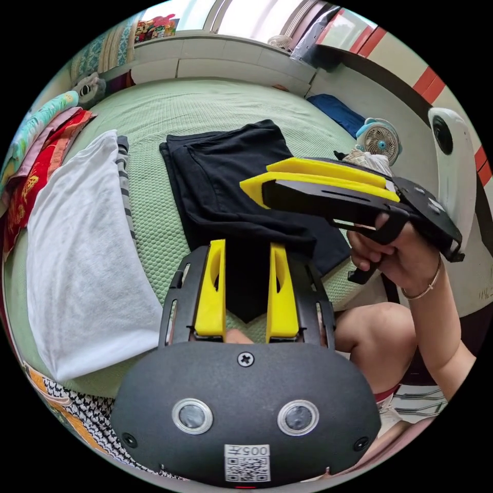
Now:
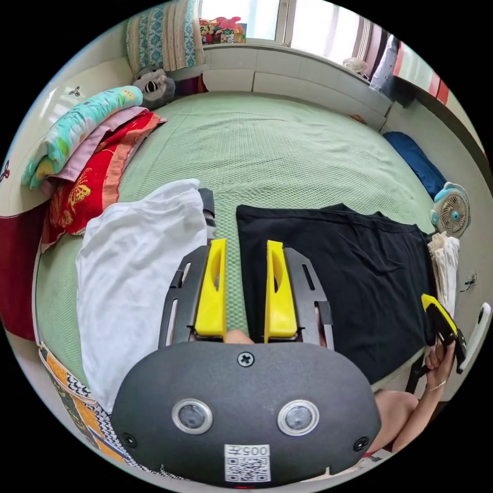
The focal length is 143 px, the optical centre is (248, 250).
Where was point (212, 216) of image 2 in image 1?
[126, 150]
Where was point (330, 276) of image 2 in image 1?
[232, 174]
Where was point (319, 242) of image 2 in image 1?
[218, 154]
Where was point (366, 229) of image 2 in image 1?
[268, 145]
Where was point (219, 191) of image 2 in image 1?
[135, 142]
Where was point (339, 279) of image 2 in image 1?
[243, 176]
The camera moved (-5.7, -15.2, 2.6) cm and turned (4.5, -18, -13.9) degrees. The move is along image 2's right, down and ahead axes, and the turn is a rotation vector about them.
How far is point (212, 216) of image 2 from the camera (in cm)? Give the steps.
Same point in image 1: (126, 150)
Lens distortion: too large to triangulate
Depth by eye ~ 19.9 cm
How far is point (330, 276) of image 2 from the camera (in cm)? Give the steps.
Same point in image 1: (232, 174)
Lens distortion: too large to triangulate
Depth by eye ~ 21.1 cm
